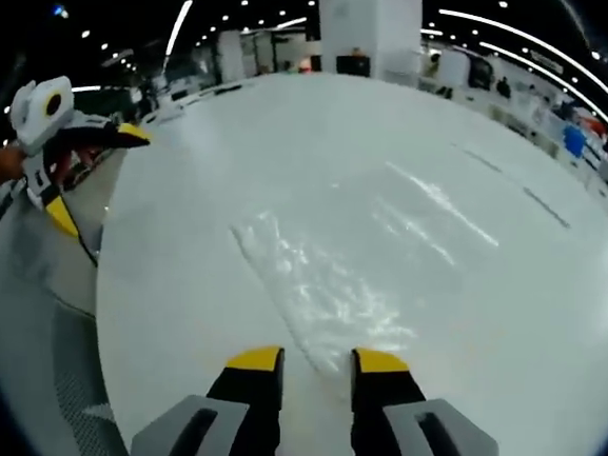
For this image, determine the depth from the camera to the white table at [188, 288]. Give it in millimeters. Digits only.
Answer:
158
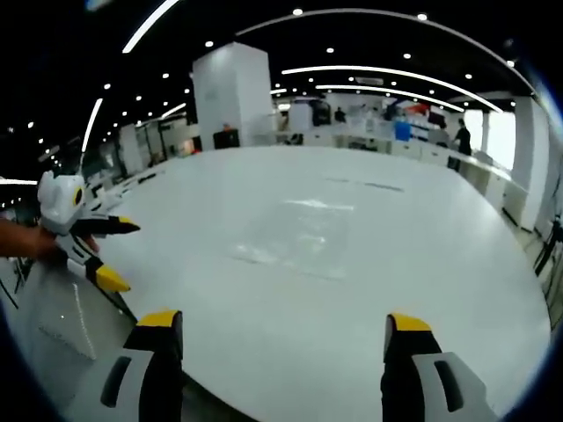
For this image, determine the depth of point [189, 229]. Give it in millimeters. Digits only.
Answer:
366
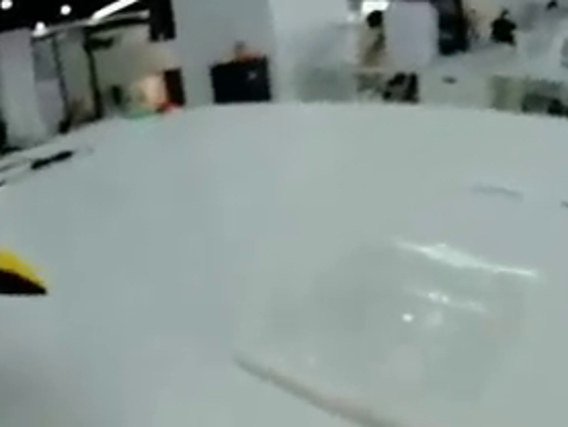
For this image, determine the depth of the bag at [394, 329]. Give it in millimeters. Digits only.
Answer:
303
